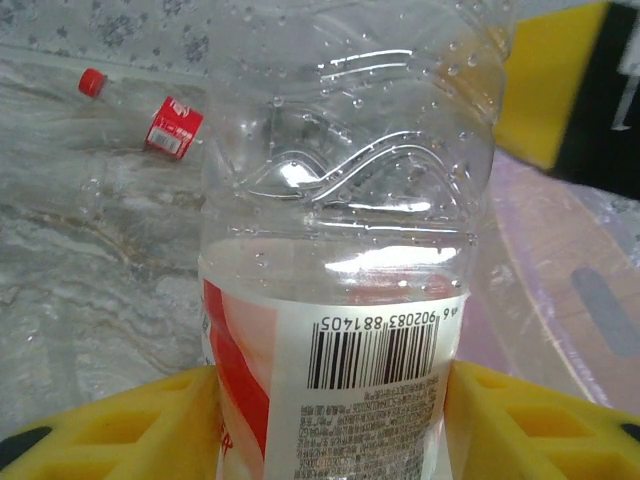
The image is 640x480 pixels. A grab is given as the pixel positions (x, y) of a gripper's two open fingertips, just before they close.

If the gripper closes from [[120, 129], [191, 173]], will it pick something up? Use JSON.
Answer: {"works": false, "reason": "misses"}

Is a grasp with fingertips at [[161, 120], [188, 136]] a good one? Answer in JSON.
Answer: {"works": false, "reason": "too_narrow"}

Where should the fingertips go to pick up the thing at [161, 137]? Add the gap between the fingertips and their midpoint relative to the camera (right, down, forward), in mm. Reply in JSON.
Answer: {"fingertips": [[143, 118], [198, 150]], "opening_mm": 69, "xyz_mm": [-182, -126, 464]}

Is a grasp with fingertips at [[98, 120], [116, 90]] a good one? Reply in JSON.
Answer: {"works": false, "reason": "slips"}

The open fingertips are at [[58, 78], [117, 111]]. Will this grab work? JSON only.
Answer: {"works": true}

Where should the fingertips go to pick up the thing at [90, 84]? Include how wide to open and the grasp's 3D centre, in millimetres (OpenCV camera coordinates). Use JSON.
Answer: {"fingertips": [[68, 86], [107, 105]], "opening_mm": 41, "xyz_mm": [-267, -163, 438]}

